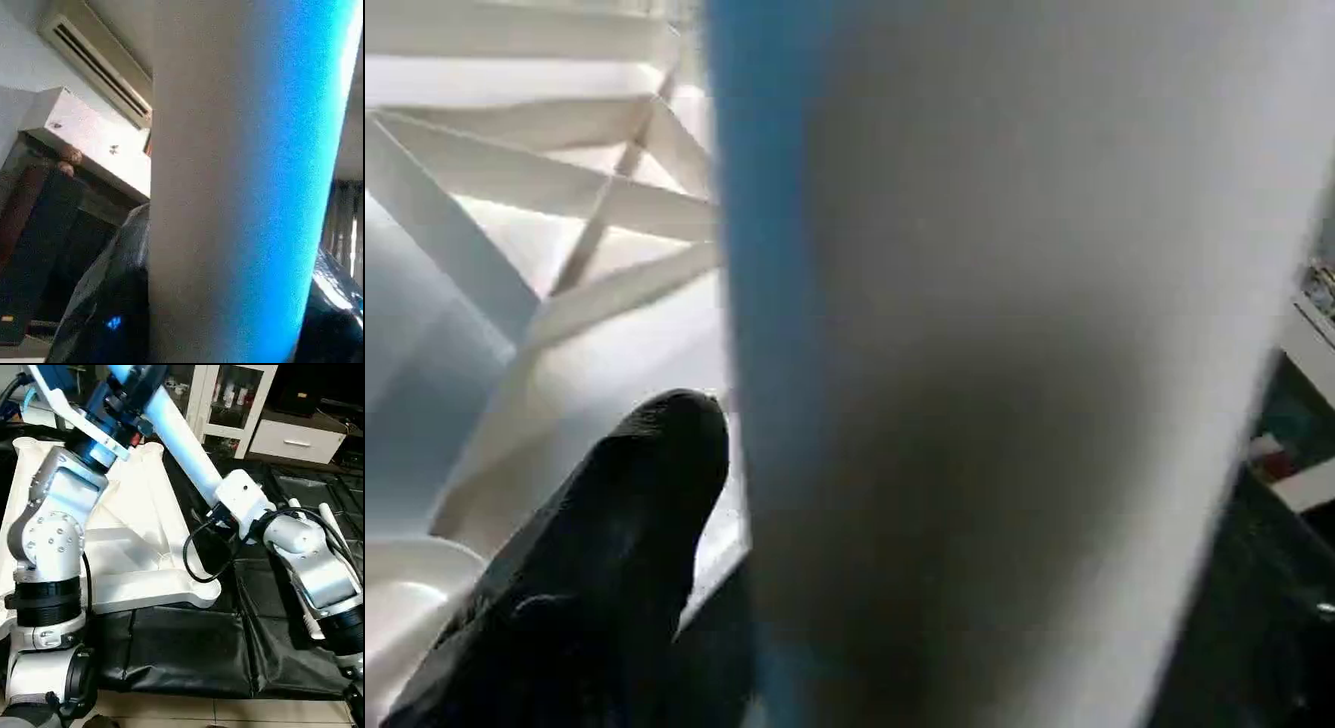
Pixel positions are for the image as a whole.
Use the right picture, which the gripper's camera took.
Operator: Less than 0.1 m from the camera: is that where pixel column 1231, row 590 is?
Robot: Yes.
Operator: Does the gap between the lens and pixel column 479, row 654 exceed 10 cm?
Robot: No.
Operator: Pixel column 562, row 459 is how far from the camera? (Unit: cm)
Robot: Approx. 22.0 cm.
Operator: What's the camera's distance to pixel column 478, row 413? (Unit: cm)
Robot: Approx. 21.7 cm.
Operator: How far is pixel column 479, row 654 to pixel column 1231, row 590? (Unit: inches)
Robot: Approx. 2.9 in.
